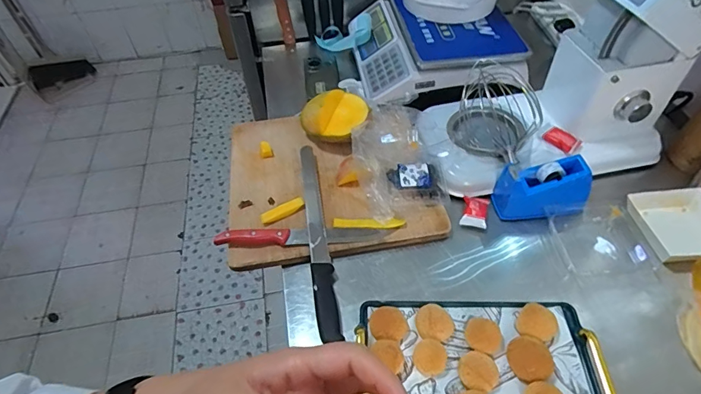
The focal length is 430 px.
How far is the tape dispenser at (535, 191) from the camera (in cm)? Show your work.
Edges: (491, 196), (592, 181)
Real span across the view ≈ 16.8 cm
Span in the image = √((592 - 491)² + (196 - 181)²) = 102 px
Distance = focal length × real span / span in the image = 430 × 16.8 / 102 = 70.8 cm
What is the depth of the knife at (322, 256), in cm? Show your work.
Edges: (303, 146), (331, 342)
Real span across the view ≈ 31.9 cm
Span in the image = √((331 - 303)² + (342 - 146)²) = 198 px
Distance = focal length × real span / span in the image = 430 × 31.9 / 198 = 69.3 cm
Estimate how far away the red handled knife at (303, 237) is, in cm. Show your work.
Edges: (213, 239), (390, 233)
Real span across the view ≈ 28.1 cm
Span in the image = √((390 - 213)² + (239 - 233)²) = 177 px
Distance = focal length × real span / span in the image = 430 × 28.1 / 177 = 68.3 cm
